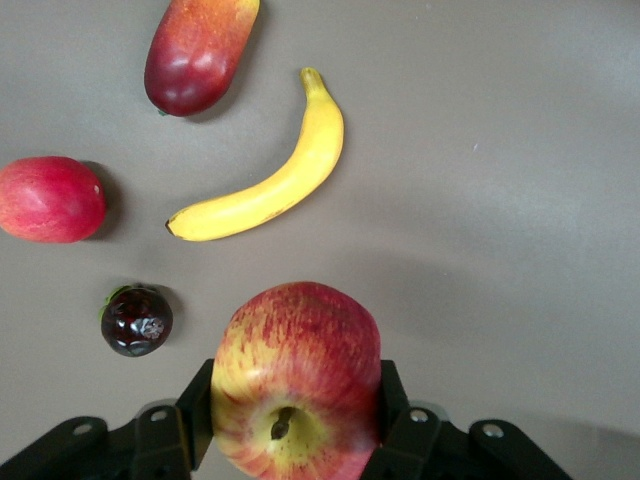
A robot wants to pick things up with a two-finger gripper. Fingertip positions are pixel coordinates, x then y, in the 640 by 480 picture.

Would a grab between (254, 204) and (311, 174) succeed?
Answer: No

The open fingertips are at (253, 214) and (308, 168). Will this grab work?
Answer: No

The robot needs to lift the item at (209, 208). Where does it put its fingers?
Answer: [[258, 167], [307, 211]]

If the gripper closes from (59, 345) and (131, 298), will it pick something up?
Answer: No

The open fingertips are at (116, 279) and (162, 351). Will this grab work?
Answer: Yes

